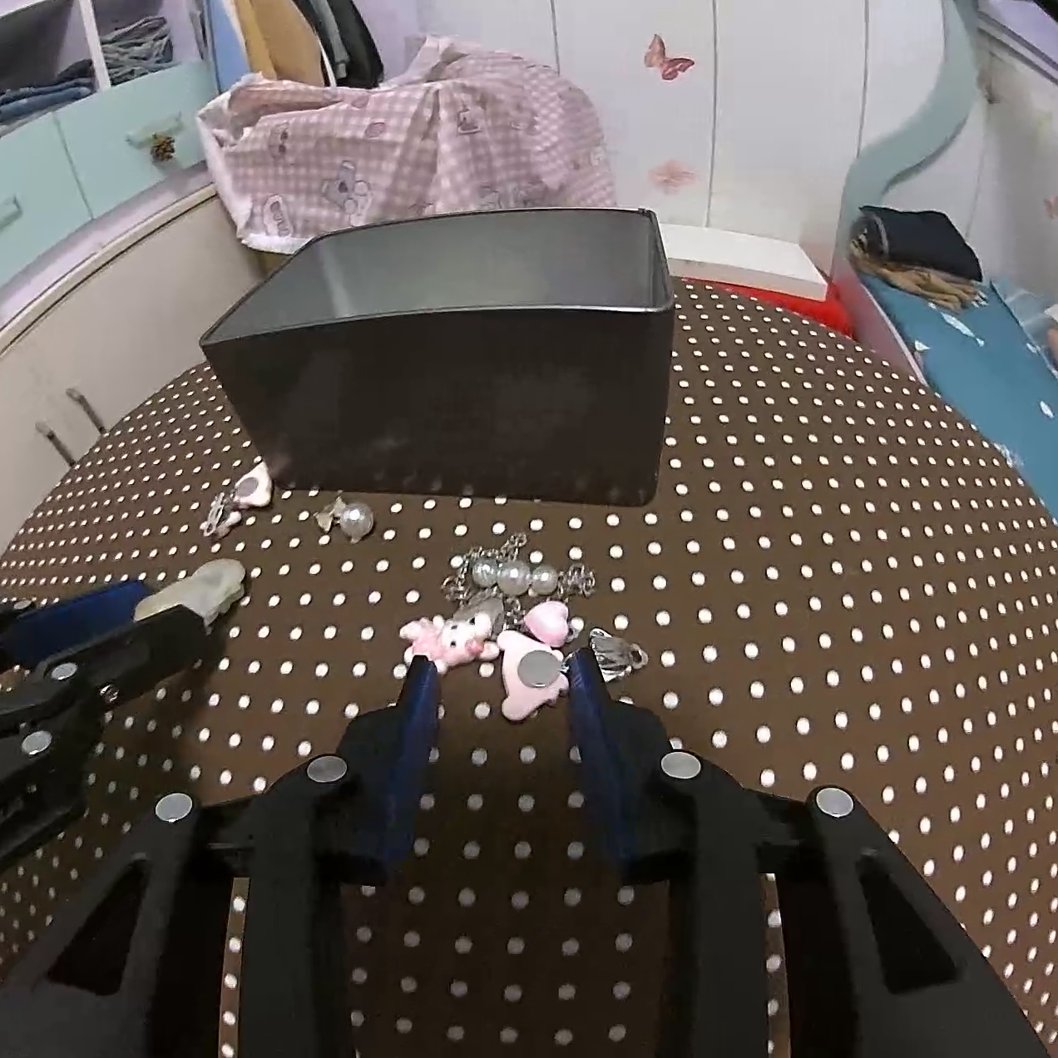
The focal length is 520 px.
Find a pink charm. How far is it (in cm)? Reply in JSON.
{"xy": [450, 643], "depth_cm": 13.1}
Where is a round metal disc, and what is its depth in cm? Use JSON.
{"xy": [538, 669], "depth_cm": 12.6}
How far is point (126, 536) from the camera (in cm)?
18.7
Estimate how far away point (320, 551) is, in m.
0.167
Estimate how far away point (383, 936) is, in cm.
9.3
